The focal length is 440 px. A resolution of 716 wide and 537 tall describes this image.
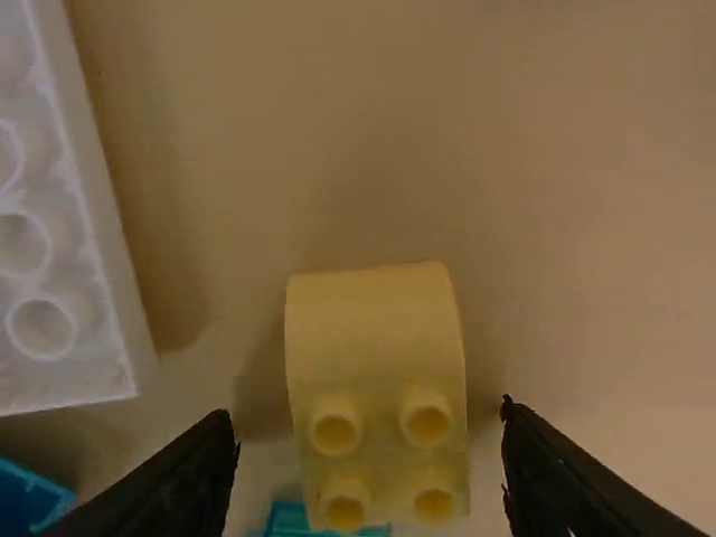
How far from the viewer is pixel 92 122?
0.258ft

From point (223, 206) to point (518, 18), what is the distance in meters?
0.070

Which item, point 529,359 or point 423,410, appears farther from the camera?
point 529,359

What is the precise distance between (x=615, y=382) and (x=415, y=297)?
58 mm

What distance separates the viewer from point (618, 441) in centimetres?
10.6

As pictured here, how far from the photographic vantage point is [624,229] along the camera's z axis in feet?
0.311

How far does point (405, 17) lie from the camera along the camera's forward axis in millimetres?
84

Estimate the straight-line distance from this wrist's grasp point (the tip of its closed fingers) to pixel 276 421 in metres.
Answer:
0.023

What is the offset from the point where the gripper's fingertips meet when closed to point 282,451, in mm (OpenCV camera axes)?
(-21, 8, 9)

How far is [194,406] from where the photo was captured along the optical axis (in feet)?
0.329

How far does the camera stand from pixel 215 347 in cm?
9.8

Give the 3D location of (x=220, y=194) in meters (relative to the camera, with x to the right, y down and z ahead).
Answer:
(-0.030, -0.016, 0.091)

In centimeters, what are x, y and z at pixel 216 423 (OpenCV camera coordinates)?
(-2.9, 2.9, 8.4)

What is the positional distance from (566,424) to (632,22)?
8.8cm

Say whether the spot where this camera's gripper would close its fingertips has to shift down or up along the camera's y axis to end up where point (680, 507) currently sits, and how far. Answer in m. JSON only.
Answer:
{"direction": "down", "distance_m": 0.026}

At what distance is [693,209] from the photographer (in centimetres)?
9.4

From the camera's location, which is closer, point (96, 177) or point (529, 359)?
point (96, 177)

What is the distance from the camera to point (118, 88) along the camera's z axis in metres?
0.085

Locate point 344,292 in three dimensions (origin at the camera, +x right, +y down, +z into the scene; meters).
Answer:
(-0.005, 0.004, 0.084)

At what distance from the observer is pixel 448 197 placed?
0.092 metres

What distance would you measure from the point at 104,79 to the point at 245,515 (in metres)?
0.103

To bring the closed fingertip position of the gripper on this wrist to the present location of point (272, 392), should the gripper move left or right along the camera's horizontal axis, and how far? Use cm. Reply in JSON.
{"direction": "left", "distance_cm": 2.2}

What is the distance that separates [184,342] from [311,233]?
0.038 meters

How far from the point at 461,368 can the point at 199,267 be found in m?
0.058
